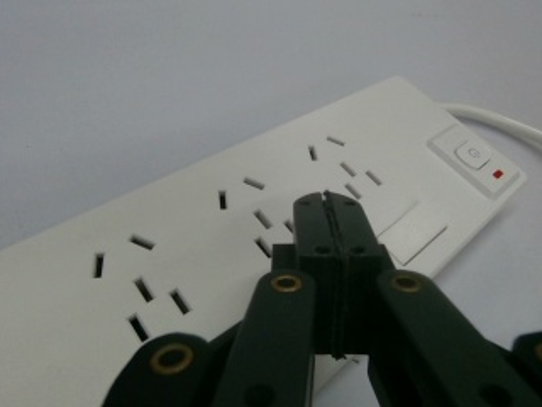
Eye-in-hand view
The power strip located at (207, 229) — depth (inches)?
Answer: 4.8 inches
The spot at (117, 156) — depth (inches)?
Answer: 6.6 inches
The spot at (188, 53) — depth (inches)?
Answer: 8.6 inches
